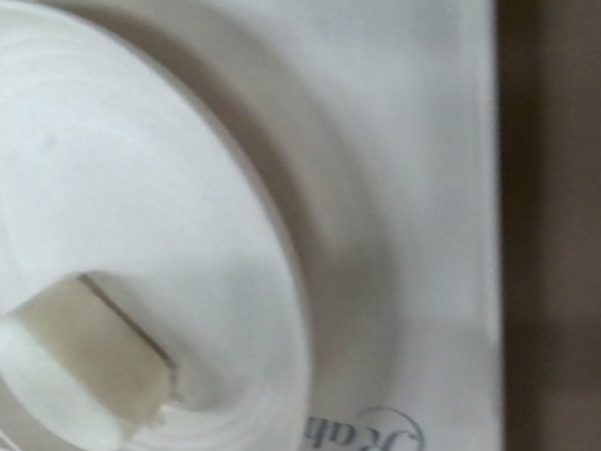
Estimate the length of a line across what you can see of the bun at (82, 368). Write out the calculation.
Physical size ≈ 6.2 cm
Edges: (18, 307), (143, 426)
Apparent size = sqrt((143 - 18)^2 + (426 - 307)^2) = 173 px
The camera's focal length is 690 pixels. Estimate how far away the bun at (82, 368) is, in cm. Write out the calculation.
Distance = focal length * physical size / apparent size = 690 * 6.2 / 173 = 24.7 cm
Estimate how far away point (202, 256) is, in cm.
24.0
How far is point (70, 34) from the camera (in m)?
0.21
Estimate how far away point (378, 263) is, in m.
0.21
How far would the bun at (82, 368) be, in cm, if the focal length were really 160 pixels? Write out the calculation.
Distance = focal length * physical size / apparent size = 160 * 6.2 / 173 = 5.7 cm
